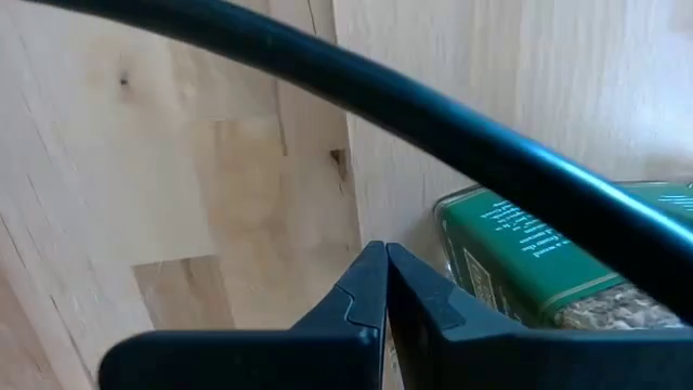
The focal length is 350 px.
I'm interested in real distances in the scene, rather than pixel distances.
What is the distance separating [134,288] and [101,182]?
2.32 inches

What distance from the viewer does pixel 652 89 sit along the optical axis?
13.7 centimetres

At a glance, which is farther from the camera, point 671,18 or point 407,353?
point 671,18

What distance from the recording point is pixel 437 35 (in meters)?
0.122

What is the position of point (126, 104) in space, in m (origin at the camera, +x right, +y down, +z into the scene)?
(-0.103, -0.042, 0.158)

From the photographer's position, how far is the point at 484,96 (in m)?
0.131

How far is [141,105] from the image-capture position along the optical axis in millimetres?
159

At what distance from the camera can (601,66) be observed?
0.132 m

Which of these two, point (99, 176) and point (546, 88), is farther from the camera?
point (99, 176)

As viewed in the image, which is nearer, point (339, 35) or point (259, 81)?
point (339, 35)

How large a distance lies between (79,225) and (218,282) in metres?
0.072

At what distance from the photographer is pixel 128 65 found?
6.03 inches

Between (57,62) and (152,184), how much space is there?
6.3 centimetres

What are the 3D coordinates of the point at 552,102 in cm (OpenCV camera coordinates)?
(7.7, -3.6, 13.4)

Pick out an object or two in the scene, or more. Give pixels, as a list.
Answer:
- green-labelled jar [564,260]

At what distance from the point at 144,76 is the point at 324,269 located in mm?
128

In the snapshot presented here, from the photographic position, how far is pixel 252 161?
0.567ft

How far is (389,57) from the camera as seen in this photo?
0.123 metres
